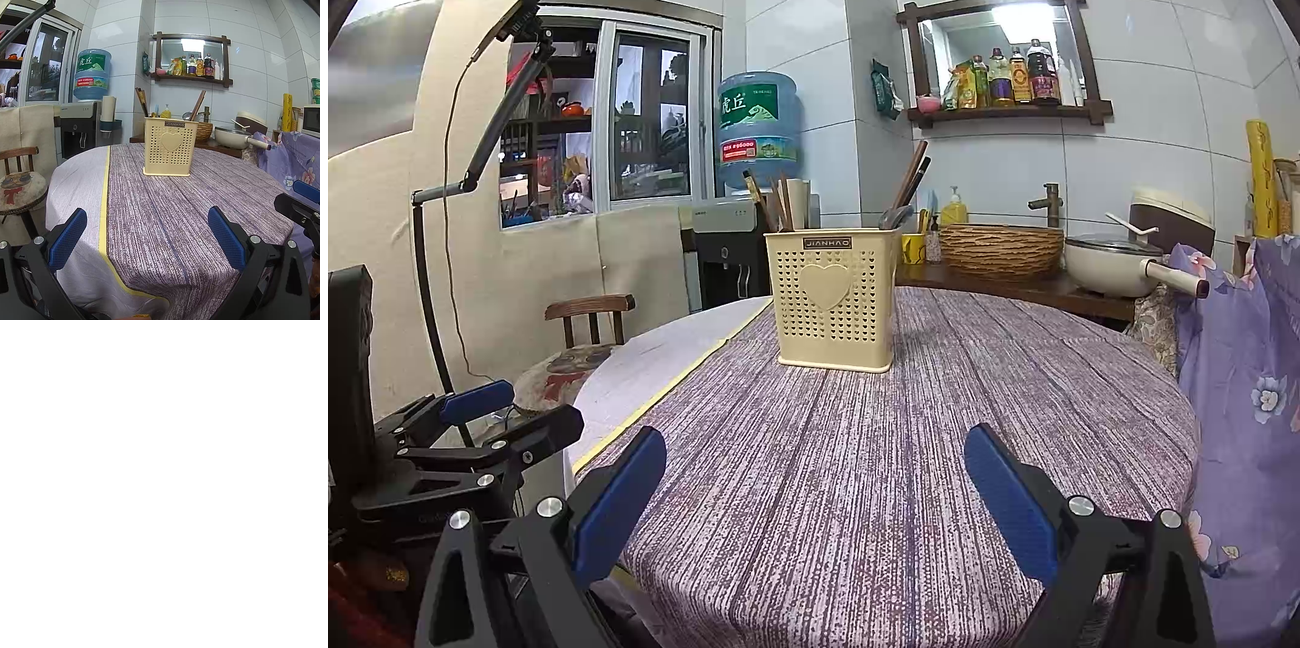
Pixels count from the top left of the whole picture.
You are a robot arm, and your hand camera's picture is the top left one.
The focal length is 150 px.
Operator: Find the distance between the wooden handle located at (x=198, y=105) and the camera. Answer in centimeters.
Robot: roughly 42.6 cm
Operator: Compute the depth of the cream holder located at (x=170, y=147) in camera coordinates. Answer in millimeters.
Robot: roughly 393 mm
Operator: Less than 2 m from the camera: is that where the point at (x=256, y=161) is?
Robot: yes
